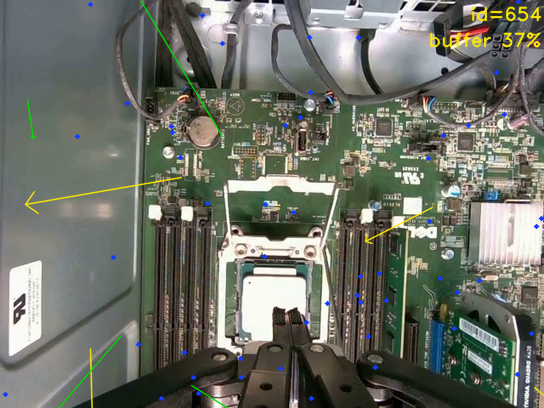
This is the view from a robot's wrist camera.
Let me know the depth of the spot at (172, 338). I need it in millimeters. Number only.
231
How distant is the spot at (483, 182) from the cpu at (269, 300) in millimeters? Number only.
172
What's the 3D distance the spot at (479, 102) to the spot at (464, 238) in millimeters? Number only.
96
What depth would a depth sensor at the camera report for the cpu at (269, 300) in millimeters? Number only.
225
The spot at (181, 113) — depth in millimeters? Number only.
229
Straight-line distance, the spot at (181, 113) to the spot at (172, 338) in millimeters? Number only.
155
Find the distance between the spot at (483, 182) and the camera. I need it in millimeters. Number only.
236
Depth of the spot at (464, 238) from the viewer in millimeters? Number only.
237
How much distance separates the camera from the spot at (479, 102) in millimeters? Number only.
235
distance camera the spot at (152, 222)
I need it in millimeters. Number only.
216
